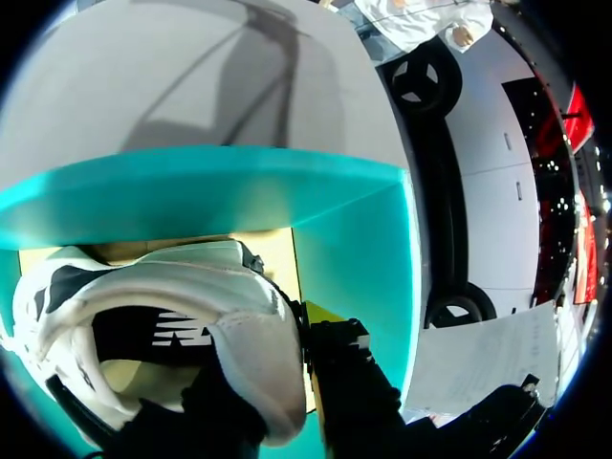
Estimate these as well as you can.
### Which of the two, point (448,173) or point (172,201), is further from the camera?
Point (448,173)

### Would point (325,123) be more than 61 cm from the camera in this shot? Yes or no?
No

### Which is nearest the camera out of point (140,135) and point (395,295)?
Point (395,295)

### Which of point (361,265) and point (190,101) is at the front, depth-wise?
Point (361,265)

